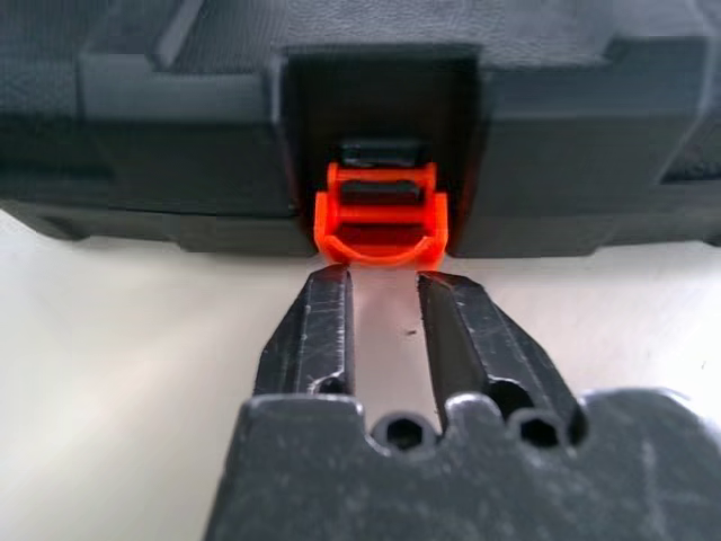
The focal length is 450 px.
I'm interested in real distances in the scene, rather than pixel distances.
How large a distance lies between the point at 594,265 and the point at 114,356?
5.29 inches

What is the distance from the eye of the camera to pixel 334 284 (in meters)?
0.088

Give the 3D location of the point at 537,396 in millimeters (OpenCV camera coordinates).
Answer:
(25, 17, 61)

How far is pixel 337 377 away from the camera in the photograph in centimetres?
6.2

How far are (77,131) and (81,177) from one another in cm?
1.5

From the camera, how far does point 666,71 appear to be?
0.076 meters

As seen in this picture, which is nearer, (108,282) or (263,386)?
(263,386)

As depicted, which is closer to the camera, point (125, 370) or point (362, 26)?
point (362, 26)

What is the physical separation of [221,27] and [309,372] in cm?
7.1

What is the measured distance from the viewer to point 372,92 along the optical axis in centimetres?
8.6

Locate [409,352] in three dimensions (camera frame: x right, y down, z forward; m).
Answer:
(0.014, 0.021, 0.114)

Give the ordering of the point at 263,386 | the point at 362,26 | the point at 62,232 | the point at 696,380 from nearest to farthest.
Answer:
the point at 263,386
the point at 362,26
the point at 696,380
the point at 62,232

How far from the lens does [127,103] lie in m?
0.084

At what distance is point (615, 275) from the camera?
12.1 centimetres

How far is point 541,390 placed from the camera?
62 mm

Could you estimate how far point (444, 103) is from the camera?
86 mm

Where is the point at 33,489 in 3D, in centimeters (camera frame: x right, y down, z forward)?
(-7.8, 5.4, 10.8)

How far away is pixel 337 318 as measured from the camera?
0.239ft

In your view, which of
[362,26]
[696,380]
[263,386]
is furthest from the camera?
[696,380]

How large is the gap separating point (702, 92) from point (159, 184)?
104mm

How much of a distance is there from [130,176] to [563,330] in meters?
0.110

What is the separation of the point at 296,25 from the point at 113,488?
11.2cm

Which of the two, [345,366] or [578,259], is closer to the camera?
[345,366]
